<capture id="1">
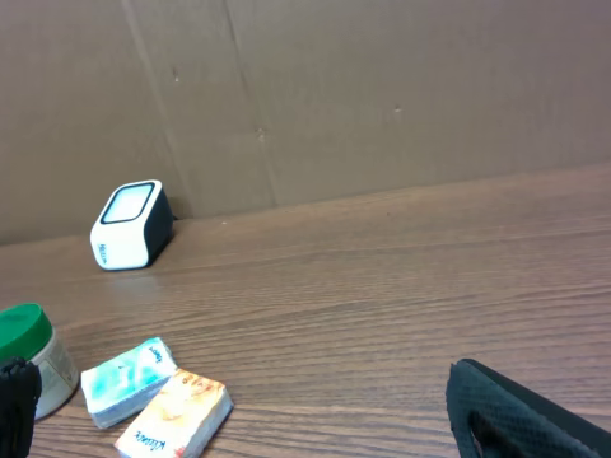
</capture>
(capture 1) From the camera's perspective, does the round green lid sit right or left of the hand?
left
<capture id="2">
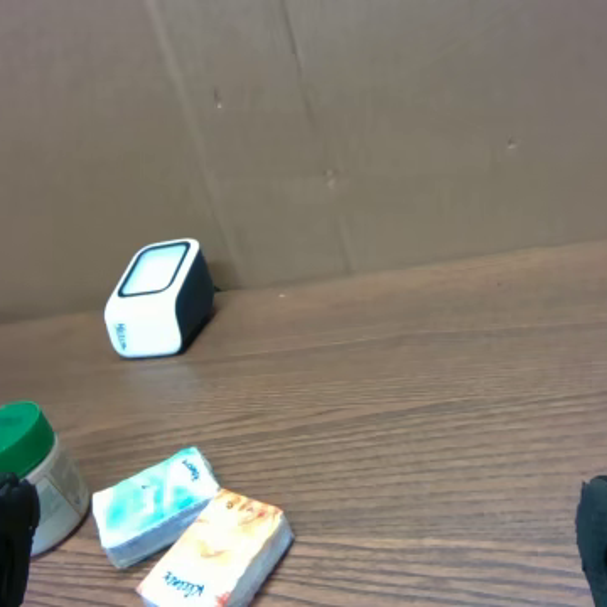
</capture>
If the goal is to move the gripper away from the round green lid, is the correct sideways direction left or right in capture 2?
right
